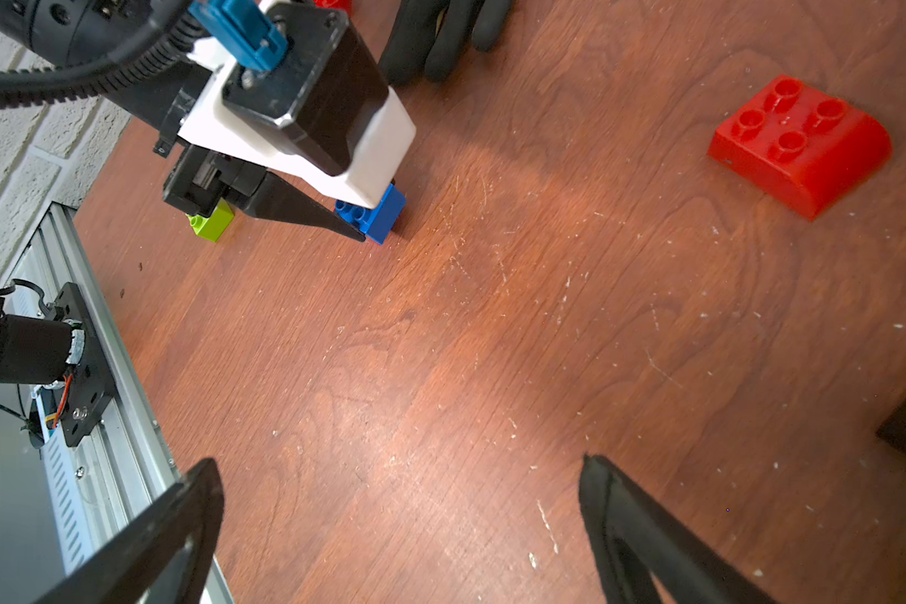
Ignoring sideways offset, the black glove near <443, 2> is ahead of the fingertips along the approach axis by 25.2 centimetres.
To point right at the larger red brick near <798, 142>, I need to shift 15.4 centimetres right and 6.5 centimetres up.
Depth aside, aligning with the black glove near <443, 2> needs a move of 2.6 centimetres right and 12.9 centimetres up.
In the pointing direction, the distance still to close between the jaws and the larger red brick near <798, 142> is 8.9 centimetres.
